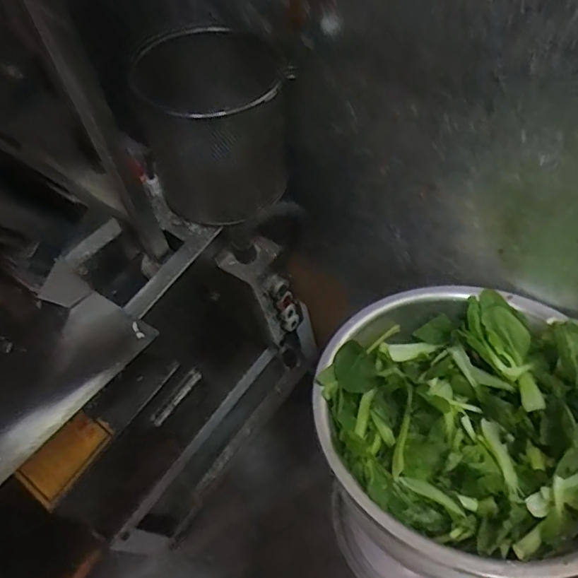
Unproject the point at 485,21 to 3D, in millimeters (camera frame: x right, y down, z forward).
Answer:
(169, -229, 464)

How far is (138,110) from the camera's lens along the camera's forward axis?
0.675 meters

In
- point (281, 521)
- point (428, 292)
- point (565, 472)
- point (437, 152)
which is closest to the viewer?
point (565, 472)

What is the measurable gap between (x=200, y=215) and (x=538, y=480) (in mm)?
496

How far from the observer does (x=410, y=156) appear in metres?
0.630

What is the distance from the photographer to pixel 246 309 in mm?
777

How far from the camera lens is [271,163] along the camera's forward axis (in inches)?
27.87

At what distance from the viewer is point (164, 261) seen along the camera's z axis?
2.162 feet

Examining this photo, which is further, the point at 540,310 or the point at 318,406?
the point at 540,310

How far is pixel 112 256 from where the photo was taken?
0.672 m

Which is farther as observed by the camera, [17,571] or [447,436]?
[17,571]

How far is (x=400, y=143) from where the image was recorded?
0.625 metres

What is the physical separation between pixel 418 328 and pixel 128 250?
37.4 centimetres

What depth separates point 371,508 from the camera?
1.612 feet

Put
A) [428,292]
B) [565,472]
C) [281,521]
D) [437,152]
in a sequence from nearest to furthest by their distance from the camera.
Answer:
[565,472] < [437,152] < [428,292] < [281,521]

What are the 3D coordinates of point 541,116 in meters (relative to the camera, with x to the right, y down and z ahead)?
(0.227, -0.155, 0.487)

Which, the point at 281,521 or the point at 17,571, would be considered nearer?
the point at 17,571

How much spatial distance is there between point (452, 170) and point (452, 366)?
0.228 m

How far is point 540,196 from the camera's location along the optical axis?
0.543m

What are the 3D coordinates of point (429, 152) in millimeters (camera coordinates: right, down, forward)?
(159, -153, 611)

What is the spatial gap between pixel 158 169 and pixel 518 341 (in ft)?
1.584

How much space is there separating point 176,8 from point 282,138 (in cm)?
26.3

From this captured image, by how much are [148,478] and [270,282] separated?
1.194 ft
